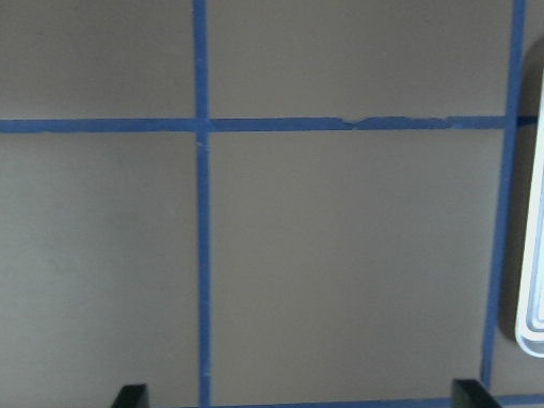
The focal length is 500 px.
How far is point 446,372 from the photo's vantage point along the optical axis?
1.408ft

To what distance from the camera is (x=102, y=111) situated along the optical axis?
1.213 ft

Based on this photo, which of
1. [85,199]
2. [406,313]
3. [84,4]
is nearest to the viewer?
[84,4]

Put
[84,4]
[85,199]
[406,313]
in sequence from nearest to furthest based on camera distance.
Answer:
[84,4]
[85,199]
[406,313]

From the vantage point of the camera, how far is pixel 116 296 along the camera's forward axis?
1.299 feet

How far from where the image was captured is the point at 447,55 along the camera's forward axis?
381mm

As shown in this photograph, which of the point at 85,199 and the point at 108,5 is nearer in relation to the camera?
the point at 108,5

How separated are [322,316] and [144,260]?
0.502 ft

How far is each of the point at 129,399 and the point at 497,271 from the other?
0.363 meters

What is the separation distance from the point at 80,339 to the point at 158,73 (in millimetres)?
222

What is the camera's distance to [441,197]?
1.314 ft

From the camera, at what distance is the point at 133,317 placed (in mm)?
400

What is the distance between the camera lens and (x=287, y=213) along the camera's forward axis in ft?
1.292

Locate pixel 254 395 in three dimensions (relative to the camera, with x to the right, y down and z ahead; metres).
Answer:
(-0.015, 0.164, 0.420)

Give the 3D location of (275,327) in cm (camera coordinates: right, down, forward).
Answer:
(0.3, 10.2, 41.0)

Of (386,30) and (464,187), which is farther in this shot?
(464,187)

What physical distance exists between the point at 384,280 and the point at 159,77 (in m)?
0.239

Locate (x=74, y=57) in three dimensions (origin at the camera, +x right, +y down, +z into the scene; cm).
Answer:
(-14.5, -10.7, 36.1)

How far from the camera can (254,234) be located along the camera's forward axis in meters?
0.395

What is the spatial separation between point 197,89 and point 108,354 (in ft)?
0.743

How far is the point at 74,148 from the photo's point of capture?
1.223 feet

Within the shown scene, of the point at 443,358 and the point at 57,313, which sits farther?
the point at 443,358

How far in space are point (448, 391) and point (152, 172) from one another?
12.36 inches
